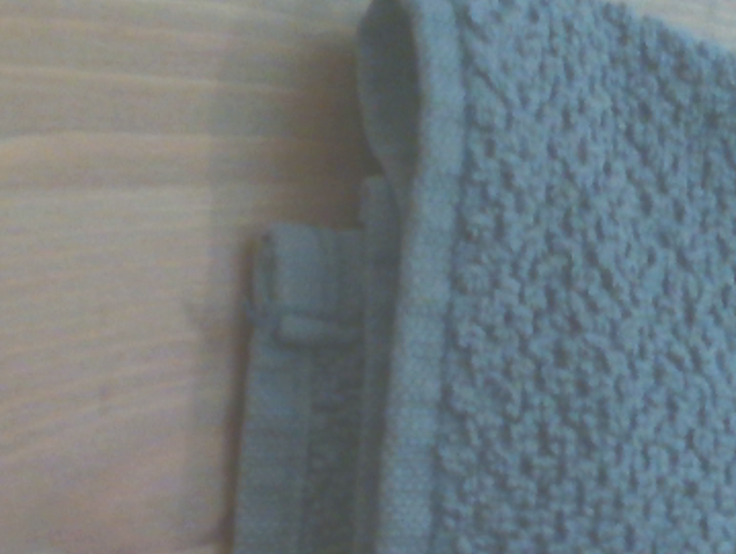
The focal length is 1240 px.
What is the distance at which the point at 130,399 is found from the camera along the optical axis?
0.501 feet

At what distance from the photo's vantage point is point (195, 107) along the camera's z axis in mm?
168

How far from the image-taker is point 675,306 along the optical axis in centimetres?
17.7

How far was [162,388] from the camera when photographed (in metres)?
0.155

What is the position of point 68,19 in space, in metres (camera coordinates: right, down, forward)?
(-0.039, -0.033, 0.162)

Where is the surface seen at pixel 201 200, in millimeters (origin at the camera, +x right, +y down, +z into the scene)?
(-22, -10, 165)

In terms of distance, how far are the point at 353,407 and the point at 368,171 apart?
0.125ft

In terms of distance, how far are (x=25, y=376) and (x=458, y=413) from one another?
5.3cm

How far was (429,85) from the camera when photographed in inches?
6.41

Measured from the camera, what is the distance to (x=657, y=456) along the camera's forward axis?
0.545 feet

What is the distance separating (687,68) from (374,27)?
0.050 metres

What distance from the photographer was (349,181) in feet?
0.585

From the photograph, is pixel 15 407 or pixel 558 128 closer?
pixel 15 407

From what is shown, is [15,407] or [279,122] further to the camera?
[279,122]

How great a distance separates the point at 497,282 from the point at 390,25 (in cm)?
4.1

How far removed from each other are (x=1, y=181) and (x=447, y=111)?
0.057 m

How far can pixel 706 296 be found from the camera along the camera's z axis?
0.594 ft

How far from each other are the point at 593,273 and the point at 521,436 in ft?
0.085

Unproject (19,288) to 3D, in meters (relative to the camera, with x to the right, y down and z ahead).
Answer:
(-0.042, 0.001, 0.149)

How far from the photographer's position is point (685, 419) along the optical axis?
0.172 m
